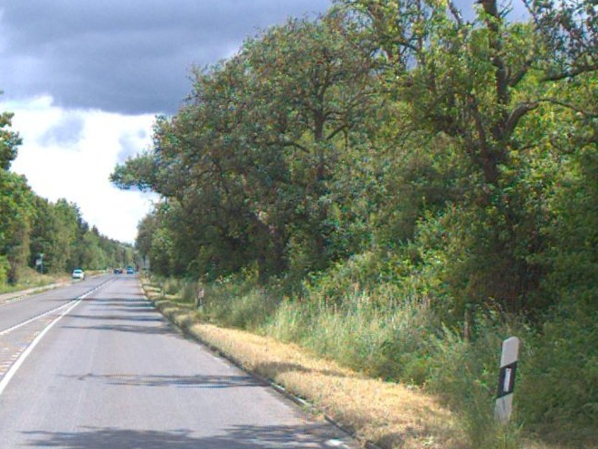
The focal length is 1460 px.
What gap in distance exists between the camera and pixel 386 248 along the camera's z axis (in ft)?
112

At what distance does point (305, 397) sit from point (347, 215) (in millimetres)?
26164

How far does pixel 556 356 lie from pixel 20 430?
218 inches

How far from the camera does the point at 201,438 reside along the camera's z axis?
14377 millimetres

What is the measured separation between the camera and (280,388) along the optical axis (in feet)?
68.2

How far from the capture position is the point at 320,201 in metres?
44.5

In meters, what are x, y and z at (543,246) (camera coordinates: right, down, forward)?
(3.63, 0.33, 22.44)

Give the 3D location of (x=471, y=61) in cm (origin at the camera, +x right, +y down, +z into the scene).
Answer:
(259, -234, 2259)

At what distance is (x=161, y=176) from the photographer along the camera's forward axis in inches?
3005

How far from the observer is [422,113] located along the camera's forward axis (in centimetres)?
2264

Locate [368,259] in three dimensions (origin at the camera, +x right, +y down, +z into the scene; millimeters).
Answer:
(1804, 884, 38993)

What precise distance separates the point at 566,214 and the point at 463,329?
8.70 feet

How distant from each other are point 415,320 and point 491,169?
3.66 metres

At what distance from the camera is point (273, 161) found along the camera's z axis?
144 feet

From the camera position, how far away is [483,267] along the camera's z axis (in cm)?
2237

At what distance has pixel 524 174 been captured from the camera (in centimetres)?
2249
